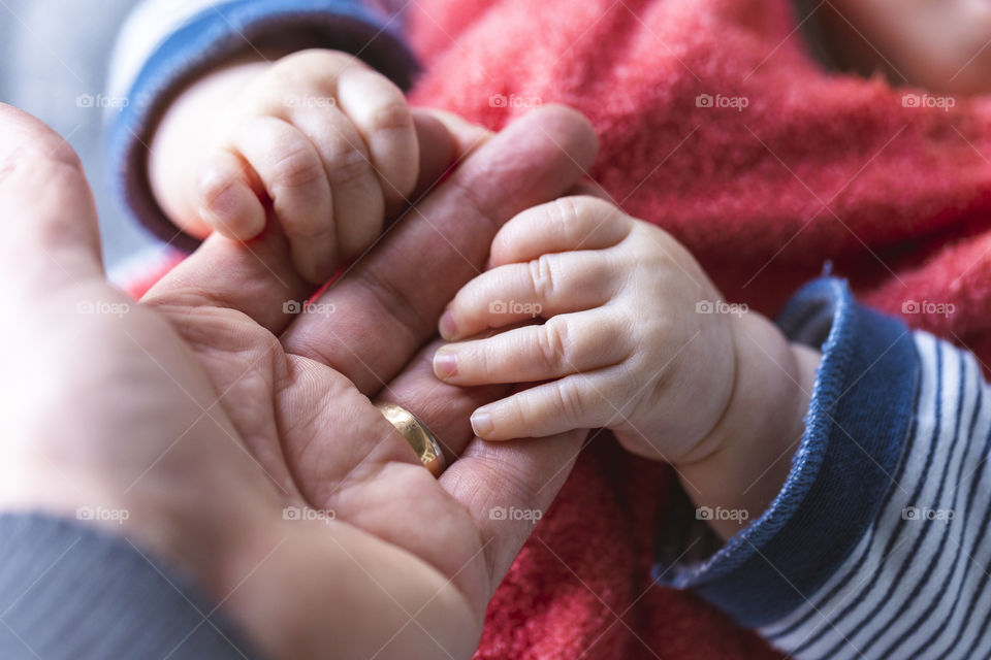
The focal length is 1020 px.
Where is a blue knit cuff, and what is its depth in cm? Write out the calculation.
Location: (819, 464)
Edge pixels: (744, 625), (887, 319)
Span in the image = √((887 − 744)² + (625 − 319)²) = 338 px
Physical span ≈ 7.8 cm
Distance from the camera = focal length × physical span ÷ span in the image = 1020 × 7.8 ÷ 338 = 23.5 cm
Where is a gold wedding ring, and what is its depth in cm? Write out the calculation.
Location: (415, 435)
Edge pixels: (385, 401), (443, 470)
Span in the image = √((443 − 385)² + (470 − 401)²) = 90 px
Physical span ≈ 1.9 cm
Distance from the camera = focal length × physical span ÷ span in the image = 1020 × 1.9 ÷ 90 = 21.5 cm
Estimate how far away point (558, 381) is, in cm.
21.9
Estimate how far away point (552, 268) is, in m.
0.223
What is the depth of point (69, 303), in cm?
16.5
